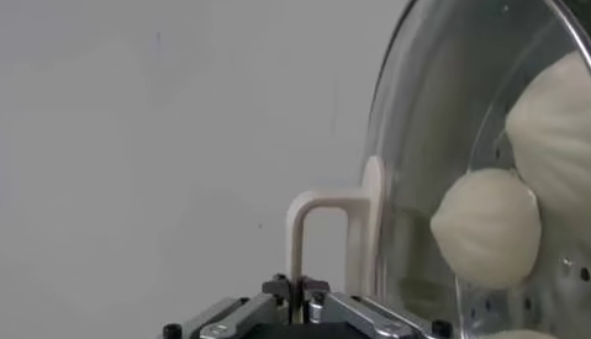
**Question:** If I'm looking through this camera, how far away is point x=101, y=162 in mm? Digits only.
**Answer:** 500

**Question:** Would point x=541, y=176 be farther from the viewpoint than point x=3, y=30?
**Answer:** no

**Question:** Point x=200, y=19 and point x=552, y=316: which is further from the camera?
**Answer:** point x=200, y=19

